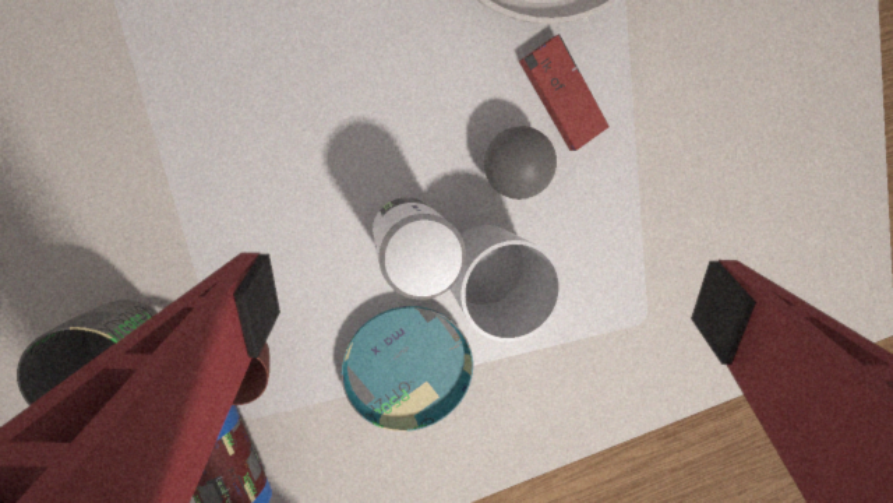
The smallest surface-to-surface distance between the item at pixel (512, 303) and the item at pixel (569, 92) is 101 mm.
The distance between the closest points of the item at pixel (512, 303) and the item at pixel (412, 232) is 12 mm.
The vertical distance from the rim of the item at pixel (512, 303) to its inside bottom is 87 mm.
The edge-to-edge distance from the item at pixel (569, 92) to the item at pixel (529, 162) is 27 mm.
